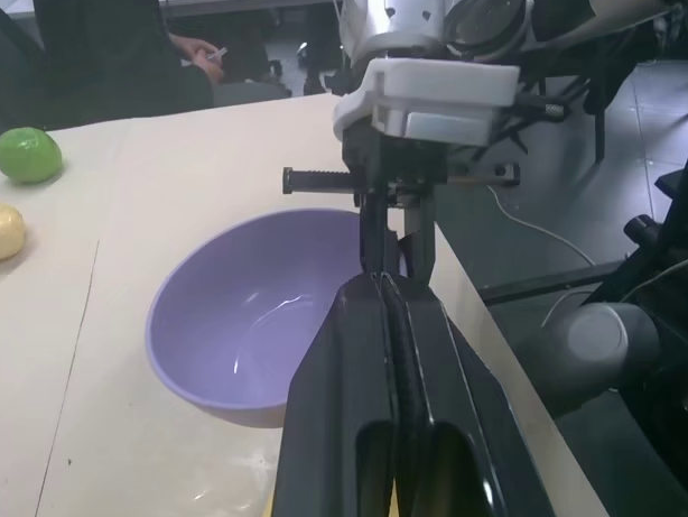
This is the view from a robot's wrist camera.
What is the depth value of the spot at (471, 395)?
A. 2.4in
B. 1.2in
A

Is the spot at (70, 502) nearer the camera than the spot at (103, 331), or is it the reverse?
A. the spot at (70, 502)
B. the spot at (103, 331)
A

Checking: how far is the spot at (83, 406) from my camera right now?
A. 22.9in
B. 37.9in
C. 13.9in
C

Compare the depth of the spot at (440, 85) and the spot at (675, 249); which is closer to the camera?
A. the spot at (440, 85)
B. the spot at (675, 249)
A

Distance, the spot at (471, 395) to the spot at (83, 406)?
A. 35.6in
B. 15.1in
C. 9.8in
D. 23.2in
B

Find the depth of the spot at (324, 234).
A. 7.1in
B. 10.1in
B

